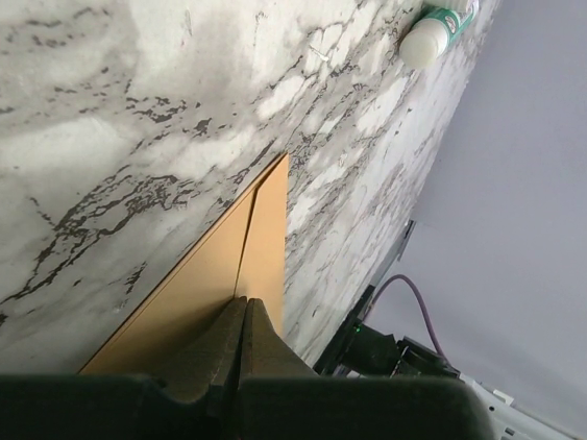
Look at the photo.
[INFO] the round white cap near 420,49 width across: 1.7cm
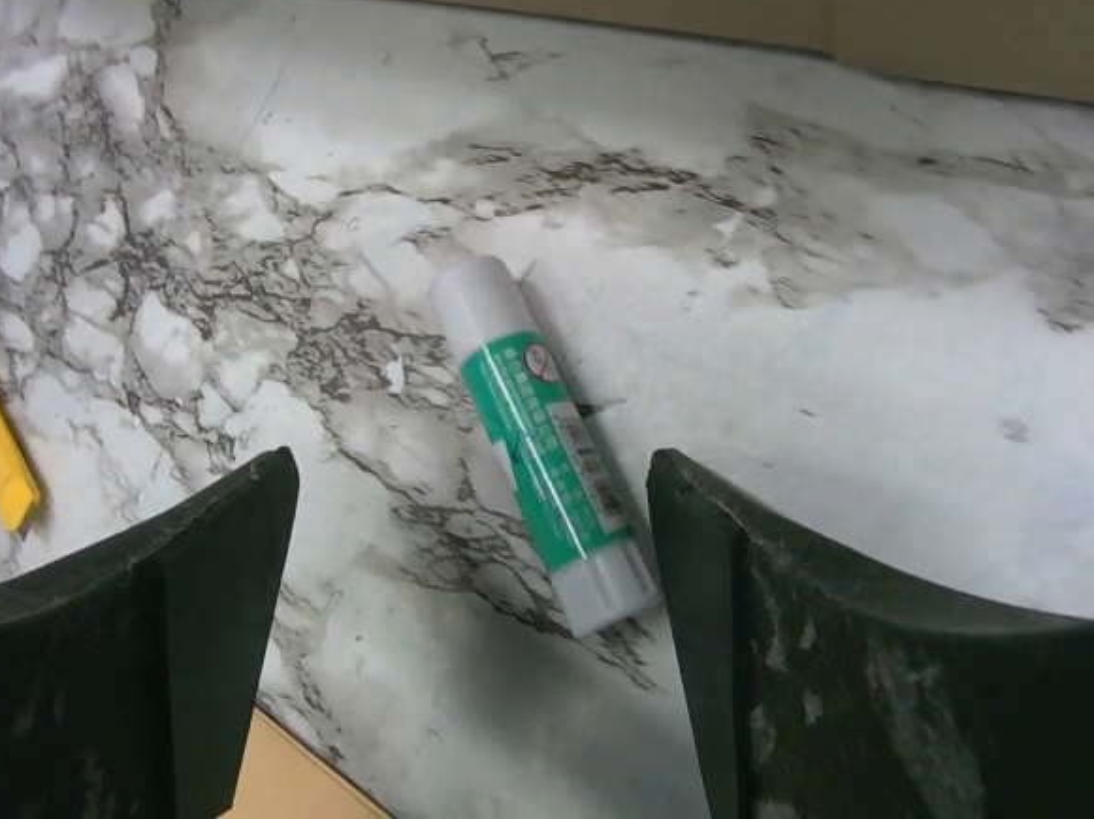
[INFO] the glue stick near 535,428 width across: 1.8cm
